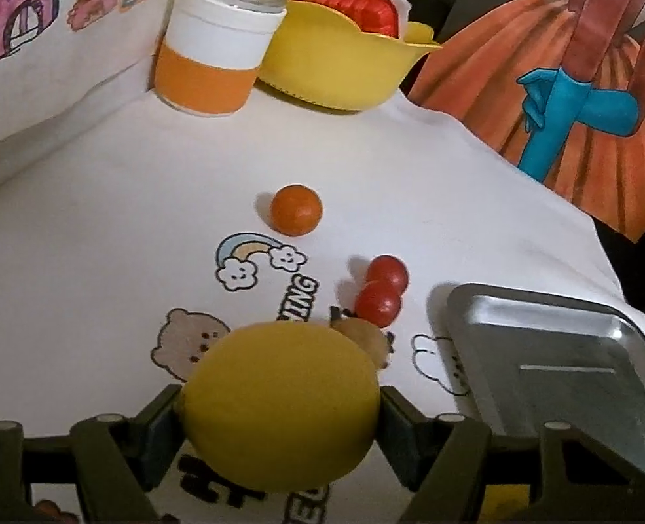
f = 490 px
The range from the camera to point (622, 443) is 25 cm.
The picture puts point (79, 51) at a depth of 22 cm.
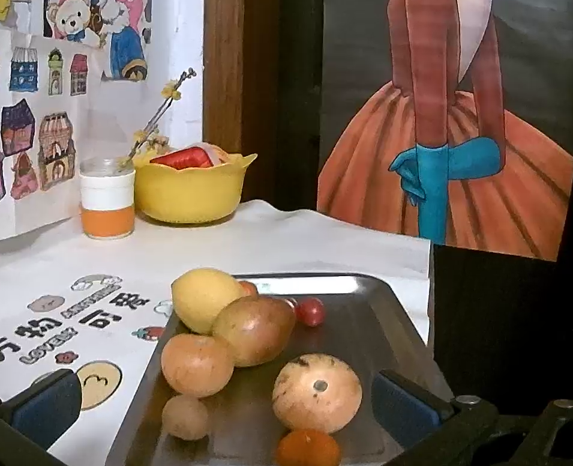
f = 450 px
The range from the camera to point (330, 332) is 38 cm.
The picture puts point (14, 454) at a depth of 6 cm.
